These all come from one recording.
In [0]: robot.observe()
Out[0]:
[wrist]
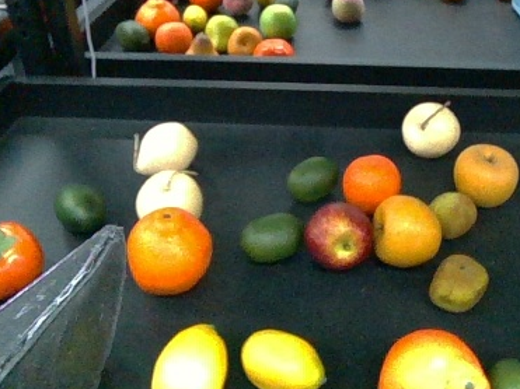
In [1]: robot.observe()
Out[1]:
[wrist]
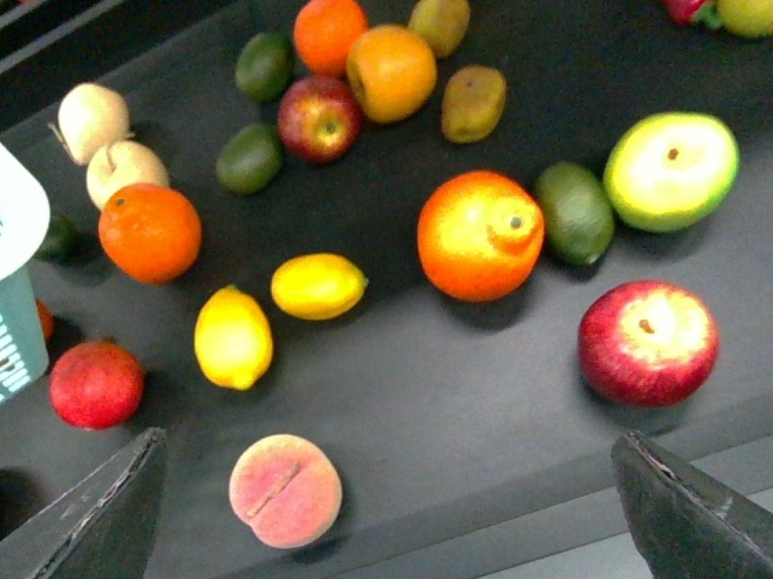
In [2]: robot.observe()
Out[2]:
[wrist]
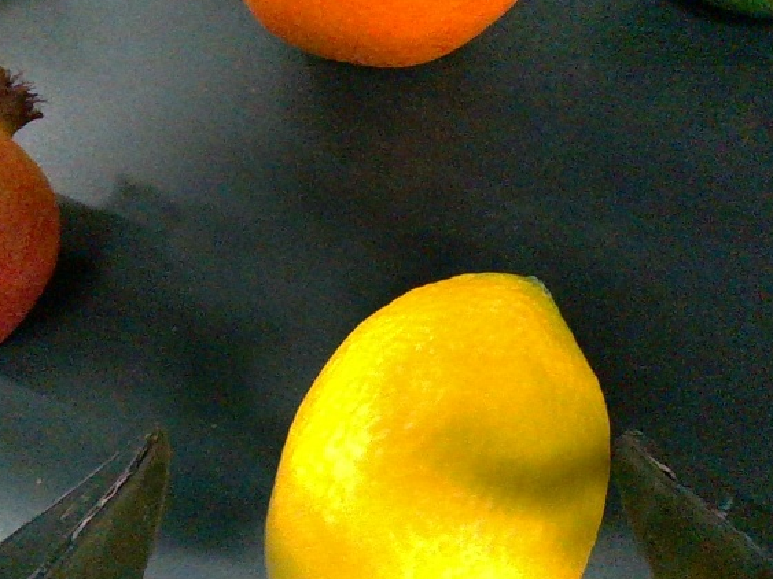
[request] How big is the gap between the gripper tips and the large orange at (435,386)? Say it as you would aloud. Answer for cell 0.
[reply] forty-two centimetres
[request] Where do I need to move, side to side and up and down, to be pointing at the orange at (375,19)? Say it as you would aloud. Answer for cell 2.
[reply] left by zero centimetres / up by seven centimetres
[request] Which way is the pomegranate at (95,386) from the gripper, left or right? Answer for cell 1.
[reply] left
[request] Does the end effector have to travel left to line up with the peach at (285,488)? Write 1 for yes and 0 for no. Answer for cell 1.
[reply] 1
